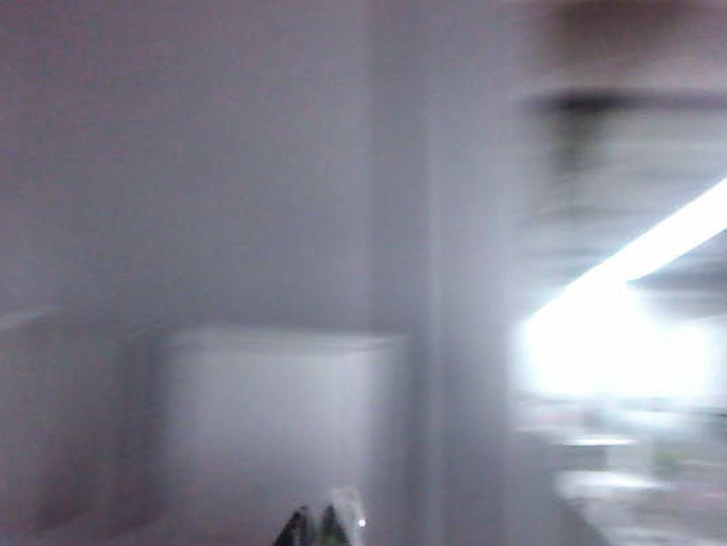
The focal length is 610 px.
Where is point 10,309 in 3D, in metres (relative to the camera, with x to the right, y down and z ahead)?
(-0.157, 0.016, 0.277)

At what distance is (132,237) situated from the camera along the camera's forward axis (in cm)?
27.8

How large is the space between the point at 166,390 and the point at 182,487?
4.1 centimetres

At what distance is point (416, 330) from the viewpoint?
260mm

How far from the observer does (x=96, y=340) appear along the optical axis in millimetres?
270

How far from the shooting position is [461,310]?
26.0cm

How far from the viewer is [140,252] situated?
0.907 ft

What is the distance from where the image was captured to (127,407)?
10.40 inches

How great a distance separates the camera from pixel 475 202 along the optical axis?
0.27 meters

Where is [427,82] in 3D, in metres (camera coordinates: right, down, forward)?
(0.030, -0.088, 0.285)

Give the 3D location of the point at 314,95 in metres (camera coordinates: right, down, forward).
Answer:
(-0.023, -0.082, 0.285)

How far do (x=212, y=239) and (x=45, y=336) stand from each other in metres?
0.08

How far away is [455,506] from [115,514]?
0.467 feet

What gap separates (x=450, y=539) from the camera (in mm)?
247

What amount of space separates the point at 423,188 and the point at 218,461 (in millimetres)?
146

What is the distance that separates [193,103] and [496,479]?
21.6 cm

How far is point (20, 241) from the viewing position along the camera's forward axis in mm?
284

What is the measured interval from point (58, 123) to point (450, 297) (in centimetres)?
20.4
